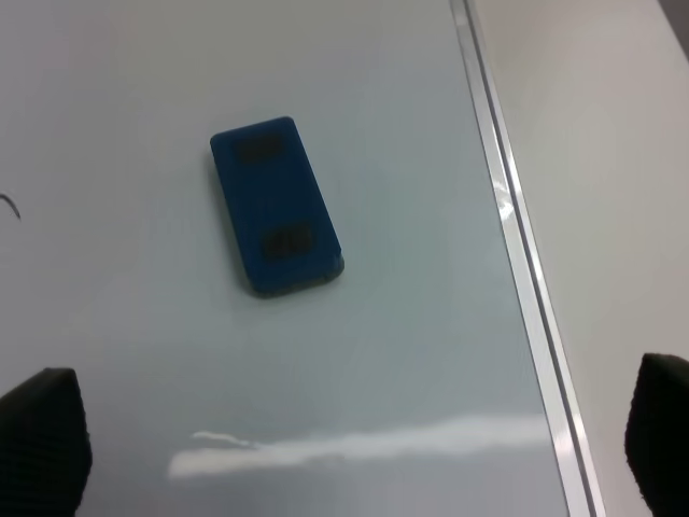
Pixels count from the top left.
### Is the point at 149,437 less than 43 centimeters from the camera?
yes

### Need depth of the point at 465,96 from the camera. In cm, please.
45.4 centimeters

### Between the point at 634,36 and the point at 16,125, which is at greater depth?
the point at 634,36

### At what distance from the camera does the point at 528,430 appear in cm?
34.6 centimeters

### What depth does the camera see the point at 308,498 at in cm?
32.6 centimeters

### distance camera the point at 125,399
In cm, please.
34.8 centimeters

